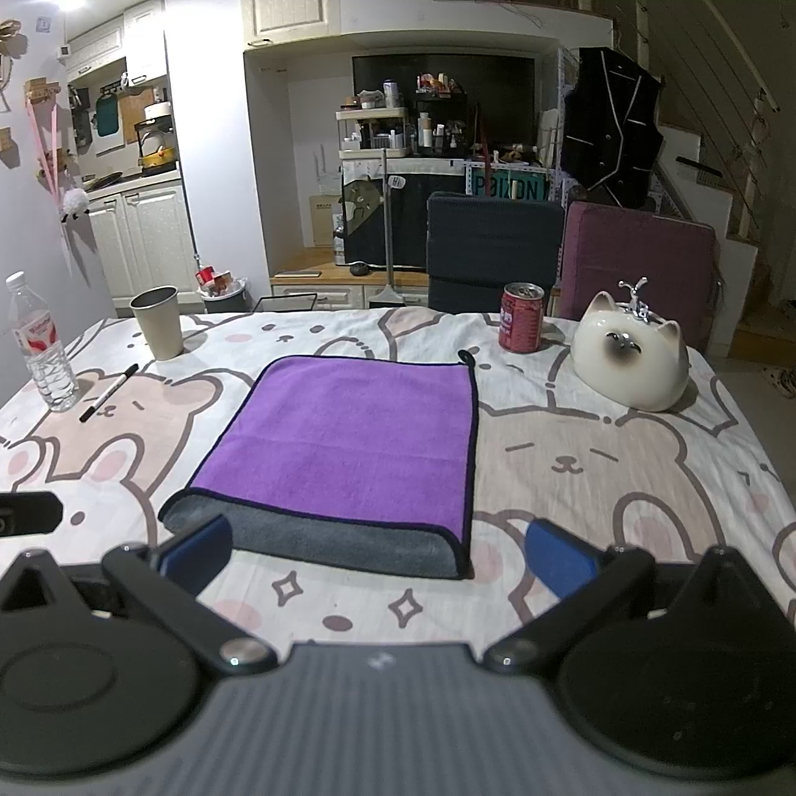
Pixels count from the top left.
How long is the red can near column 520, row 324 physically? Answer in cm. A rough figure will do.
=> About 10 centimetres.
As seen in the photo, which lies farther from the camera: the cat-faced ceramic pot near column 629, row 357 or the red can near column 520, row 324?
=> The red can.
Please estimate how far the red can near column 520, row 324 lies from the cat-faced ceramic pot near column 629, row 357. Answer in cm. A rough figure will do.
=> About 17 centimetres.
